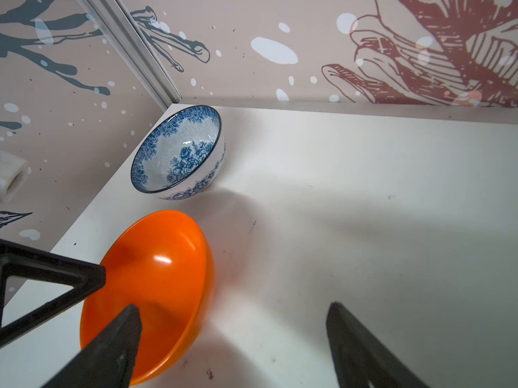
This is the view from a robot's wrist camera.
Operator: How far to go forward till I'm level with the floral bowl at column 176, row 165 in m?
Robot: 0.215
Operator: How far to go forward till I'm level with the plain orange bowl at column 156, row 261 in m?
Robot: 0.094
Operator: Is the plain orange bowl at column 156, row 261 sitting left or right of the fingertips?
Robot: left
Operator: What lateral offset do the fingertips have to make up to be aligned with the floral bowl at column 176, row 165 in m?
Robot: left 0.073
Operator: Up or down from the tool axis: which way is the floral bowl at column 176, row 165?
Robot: down
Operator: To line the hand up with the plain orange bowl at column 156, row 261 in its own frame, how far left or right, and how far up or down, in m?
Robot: left 0.070 / down 0.064
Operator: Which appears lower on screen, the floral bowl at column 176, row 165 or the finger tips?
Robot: the finger tips
